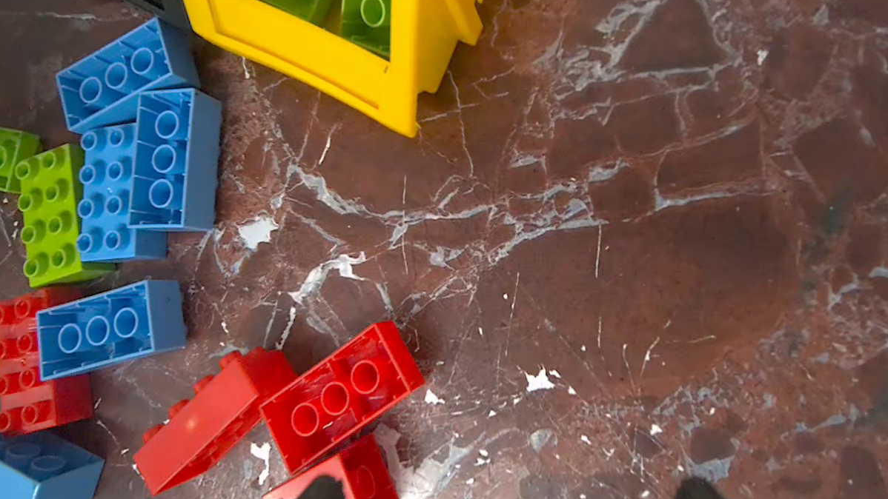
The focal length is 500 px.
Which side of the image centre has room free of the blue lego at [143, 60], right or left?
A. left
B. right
B
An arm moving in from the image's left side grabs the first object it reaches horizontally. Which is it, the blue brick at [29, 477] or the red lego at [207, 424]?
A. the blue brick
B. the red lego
A
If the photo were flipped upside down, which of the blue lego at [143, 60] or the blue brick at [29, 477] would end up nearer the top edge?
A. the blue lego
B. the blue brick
B
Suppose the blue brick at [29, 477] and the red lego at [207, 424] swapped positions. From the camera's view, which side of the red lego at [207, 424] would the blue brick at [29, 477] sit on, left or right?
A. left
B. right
B
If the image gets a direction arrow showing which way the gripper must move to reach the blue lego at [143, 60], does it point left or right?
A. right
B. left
B
